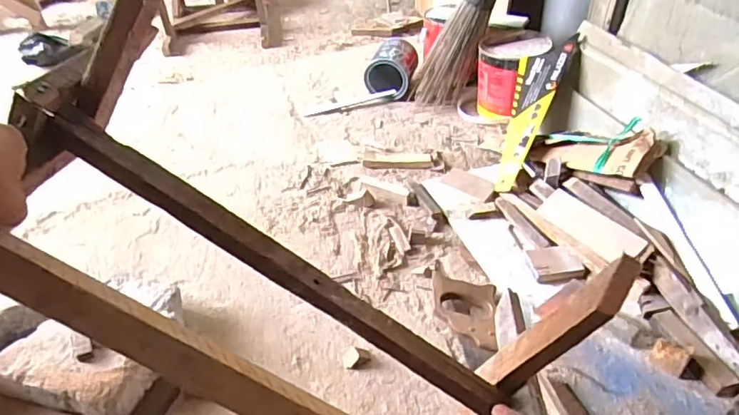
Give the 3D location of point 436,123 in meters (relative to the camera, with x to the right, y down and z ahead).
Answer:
(0.154, -0.192, 1.218)

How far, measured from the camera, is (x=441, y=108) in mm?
1258

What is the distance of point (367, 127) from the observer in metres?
1.22

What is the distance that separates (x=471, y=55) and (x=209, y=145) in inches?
24.28

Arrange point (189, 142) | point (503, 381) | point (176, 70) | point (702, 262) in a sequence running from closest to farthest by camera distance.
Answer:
point (503, 381) → point (702, 262) → point (189, 142) → point (176, 70)

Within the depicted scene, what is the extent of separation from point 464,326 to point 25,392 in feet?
1.92

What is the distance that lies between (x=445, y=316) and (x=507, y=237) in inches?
8.48

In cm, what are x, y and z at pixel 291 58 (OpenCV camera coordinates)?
(-23.7, -45.2, 161.7)

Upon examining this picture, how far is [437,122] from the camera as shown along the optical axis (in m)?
1.22

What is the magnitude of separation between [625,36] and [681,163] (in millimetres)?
305

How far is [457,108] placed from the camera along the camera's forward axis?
125.7cm

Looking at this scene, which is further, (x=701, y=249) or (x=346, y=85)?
(x=346, y=85)

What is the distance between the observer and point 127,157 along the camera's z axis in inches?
17.63

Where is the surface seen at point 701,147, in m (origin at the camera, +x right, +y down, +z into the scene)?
(0.519, -0.094, 0.833)

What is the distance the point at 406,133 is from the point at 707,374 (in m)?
0.72

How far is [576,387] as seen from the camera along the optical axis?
69.9cm

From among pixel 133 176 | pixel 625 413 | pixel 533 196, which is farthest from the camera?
pixel 533 196

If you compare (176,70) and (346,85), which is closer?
(346,85)

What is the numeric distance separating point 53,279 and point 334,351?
45.9 cm

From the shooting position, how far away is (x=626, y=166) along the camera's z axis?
0.86 metres

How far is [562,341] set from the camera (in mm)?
513

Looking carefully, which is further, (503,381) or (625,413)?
(625,413)

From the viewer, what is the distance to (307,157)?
113.5 cm
